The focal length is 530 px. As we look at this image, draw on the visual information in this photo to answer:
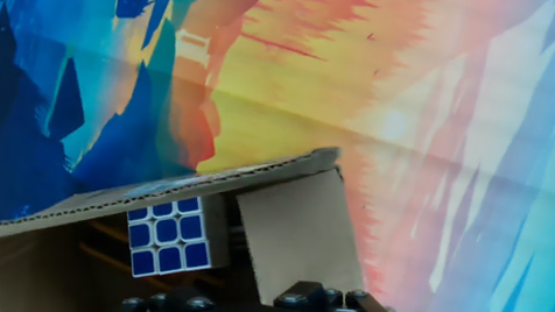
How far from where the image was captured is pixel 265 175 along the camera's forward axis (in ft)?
0.86

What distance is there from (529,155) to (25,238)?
0.37 metres

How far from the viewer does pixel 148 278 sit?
0.40 m

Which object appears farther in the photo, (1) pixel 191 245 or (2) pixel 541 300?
(2) pixel 541 300

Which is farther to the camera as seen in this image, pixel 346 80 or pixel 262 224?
pixel 346 80

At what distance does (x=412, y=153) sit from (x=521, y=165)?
3.26 inches

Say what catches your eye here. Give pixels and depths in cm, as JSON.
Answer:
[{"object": "blue-faced puzzle cube", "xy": [167, 236], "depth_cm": 34.8}]

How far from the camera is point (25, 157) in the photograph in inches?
16.76

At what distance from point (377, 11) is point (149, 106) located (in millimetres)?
193

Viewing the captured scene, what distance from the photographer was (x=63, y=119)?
16.63 inches

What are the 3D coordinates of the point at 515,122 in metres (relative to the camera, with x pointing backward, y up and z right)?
(-0.414, 0.025, 0.181)

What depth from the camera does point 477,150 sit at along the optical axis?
0.42 metres

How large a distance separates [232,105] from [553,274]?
0.28 metres

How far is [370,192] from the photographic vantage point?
0.42 m

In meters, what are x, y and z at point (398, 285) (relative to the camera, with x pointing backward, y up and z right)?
(-0.428, -0.104, 0.096)

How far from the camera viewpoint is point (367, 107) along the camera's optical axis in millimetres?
416

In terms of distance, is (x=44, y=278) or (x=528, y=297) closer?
(x=44, y=278)

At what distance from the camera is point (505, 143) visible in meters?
0.42
